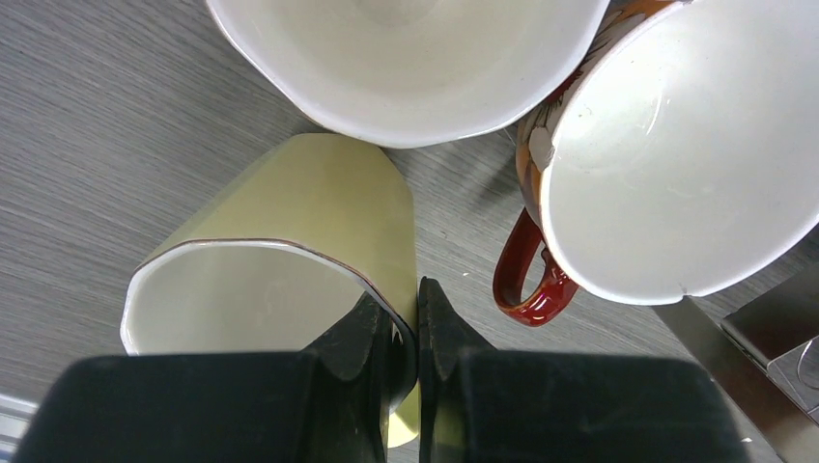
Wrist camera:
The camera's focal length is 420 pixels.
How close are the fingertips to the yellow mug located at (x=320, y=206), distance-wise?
4.7 centimeters
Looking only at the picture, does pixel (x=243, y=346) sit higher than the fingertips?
no
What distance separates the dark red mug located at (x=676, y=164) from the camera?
18.1 centimeters
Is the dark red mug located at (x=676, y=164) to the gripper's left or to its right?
right
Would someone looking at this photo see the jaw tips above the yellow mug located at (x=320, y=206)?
no
